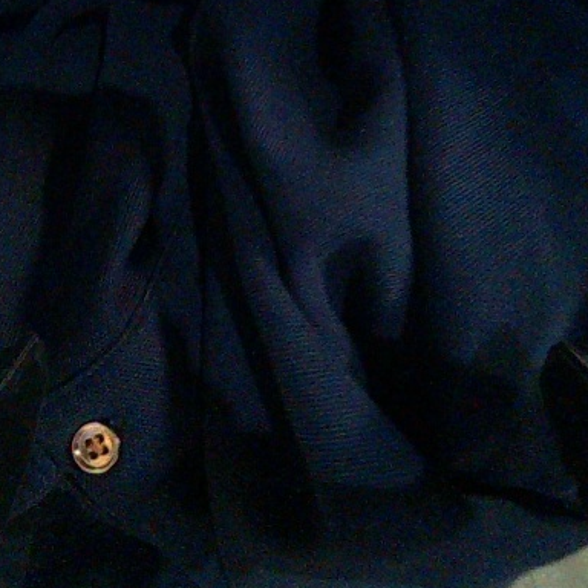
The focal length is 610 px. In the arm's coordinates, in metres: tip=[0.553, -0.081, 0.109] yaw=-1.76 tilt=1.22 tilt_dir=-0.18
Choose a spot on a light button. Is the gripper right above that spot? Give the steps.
Light button: at (97, 446)
Going straight down, the gripper lands at: (291, 374)
Gap right in the image: about -0.035 m
Gap up in the image: about -0.007 m
Image right, in the arm's axes = (cos(yaw), sin(yaw)) = (cos(-1.76), sin(-1.76)) = (-0.188, -0.982)
Image up, in the arm's axes = (-sin(yaw), cos(yaw)) = (0.982, -0.188)
Move = gap right * image right + gap up * image up = -0.035 * (-0.188, -0.982) + (-0.007) * (0.982, -0.188) = (0.000, 0.036) m
Goal = tip + move = (0.553, -0.081) + (0.000, 0.036) = (0.553, -0.045) m
Distance to move = sqrt(0.000^2 + 0.036^2) = 0.036 m
Lined up (within 0.02 m)? 0.036 >= 0.02, so no
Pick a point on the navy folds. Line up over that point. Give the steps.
Navy folds: at (356, 209)
Going straight down, the gripper lands at: (291, 374)
Gap right in the image: about 0.011 m
Gap up in the image: about 0.026 m
Image right, in the arm's axes = (cos(yaw), sin(yaw)) = (cos(-1.76), sin(-1.76)) = (-0.188, -0.982)
Image up, in the arm's axes = (-sin(yaw), cos(yaw)) = (0.982, -0.188)
Move = gap right * image right + gap up * image up = 0.011 * (-0.188, -0.982) + 0.026 * (0.982, -0.188) = (0.023, -0.016) m
Goal = tip + move = (0.553, -0.081) + (0.023, -0.016) = (0.576, -0.097) m
Distance to move = sqrt(0.023^2 + (-0.016)^2) = 0.028 m
Lined up to begin with (within 0.02 m)? 0.028 >= 0.02, so no
